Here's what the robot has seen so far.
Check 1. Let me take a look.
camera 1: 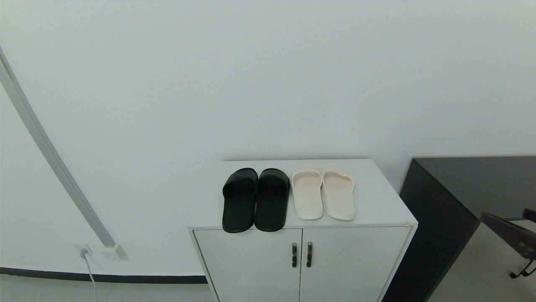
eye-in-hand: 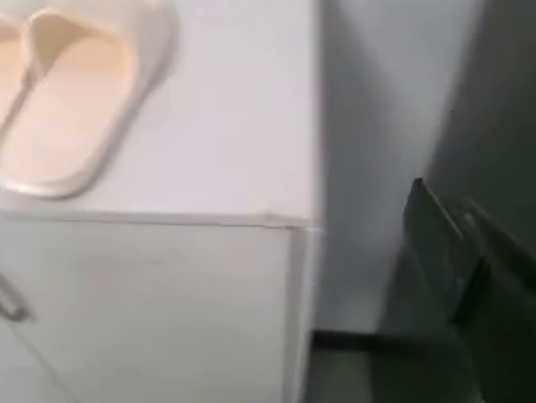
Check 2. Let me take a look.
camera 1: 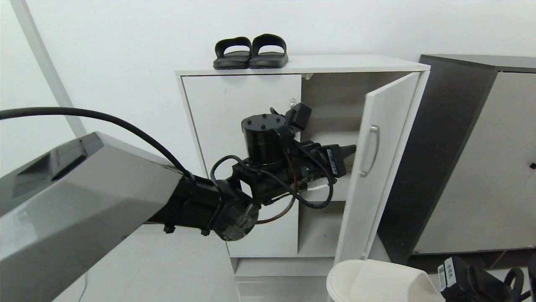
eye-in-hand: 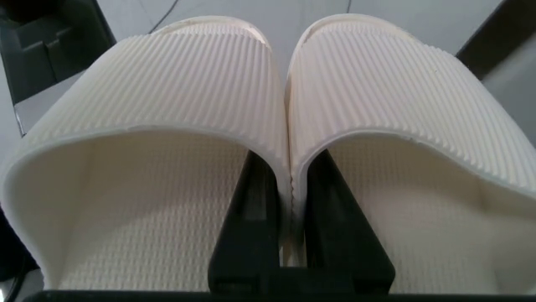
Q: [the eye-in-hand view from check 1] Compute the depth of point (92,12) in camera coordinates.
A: 43.1 centimetres
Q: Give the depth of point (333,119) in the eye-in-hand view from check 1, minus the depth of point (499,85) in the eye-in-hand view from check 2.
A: 32.1 centimetres
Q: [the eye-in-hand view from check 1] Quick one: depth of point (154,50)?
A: 42.0 centimetres
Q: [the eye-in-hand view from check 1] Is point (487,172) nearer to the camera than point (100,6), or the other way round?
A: Point (100,6)
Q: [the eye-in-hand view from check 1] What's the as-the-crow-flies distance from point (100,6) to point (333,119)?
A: 29.6 centimetres
